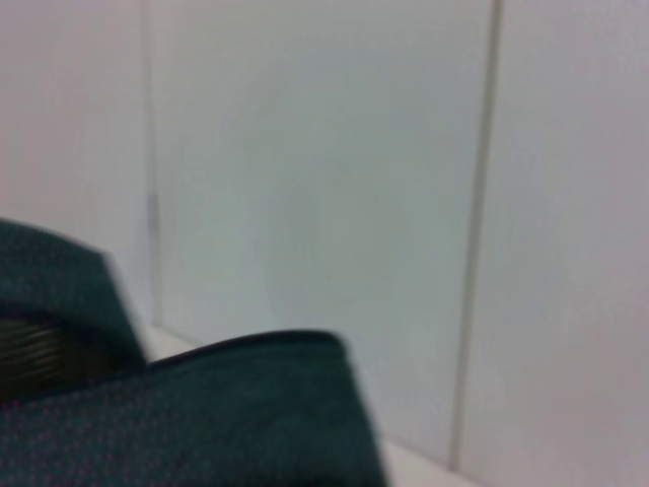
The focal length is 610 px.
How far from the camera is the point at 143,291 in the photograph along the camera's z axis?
2.092 ft

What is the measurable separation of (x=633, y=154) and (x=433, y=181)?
0.375 feet

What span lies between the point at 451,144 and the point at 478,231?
0.055 meters

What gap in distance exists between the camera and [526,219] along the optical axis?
34.6 centimetres

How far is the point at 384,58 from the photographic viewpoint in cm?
39.3

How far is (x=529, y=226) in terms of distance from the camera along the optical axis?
0.346m

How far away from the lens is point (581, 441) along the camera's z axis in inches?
13.52

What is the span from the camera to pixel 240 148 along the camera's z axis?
49.8 centimetres

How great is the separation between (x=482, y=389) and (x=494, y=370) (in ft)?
0.051

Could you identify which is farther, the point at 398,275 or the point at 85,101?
the point at 85,101

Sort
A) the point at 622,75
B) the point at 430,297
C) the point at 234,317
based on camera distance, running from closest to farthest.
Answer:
1. the point at 622,75
2. the point at 430,297
3. the point at 234,317

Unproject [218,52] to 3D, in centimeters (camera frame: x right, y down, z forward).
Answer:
(-9.2, -15.7, 50.2)

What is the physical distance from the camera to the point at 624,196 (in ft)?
1.022

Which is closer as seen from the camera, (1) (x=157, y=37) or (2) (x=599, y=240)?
(2) (x=599, y=240)

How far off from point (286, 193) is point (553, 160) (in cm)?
20.6

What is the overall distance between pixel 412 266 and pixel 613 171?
13.5 cm

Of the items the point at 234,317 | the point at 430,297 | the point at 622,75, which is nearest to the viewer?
the point at 622,75

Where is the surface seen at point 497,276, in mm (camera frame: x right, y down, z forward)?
(98, 18, 362)

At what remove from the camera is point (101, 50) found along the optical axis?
2.070 feet

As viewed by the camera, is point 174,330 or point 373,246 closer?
point 373,246

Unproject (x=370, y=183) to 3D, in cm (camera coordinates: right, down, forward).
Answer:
(2.6, -4.2, 41.4)

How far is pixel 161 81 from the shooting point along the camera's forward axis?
22.19 inches

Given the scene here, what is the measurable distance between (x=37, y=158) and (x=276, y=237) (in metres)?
0.443
